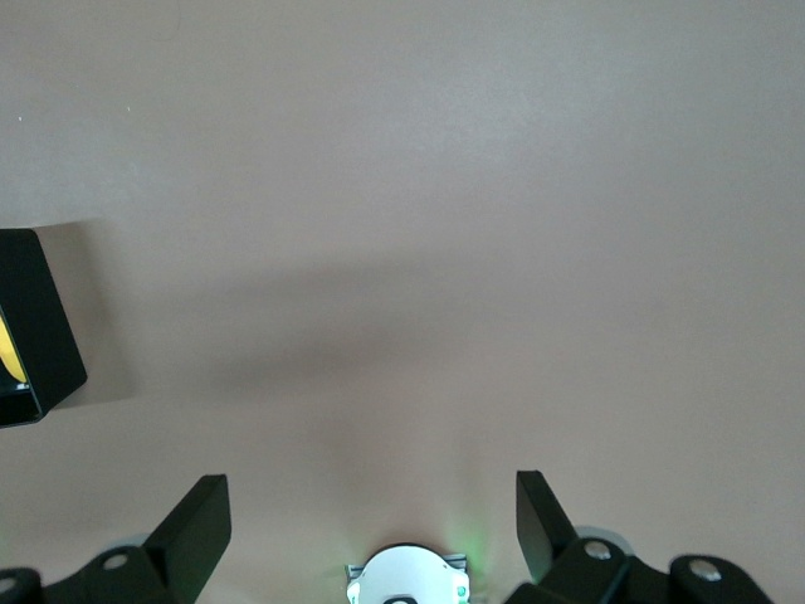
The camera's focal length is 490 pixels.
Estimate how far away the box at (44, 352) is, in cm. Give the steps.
Actual span ~ 21.3 cm
Opposite edges: (44, 253), (44, 417)
Apparent span = 417 - 253 = 164 px
Depth = focal length * actual span / apparent span = 490 * 21.3 / 164 = 63.6 cm
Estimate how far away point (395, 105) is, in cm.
58.8
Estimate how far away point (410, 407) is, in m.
0.69
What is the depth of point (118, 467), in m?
0.73
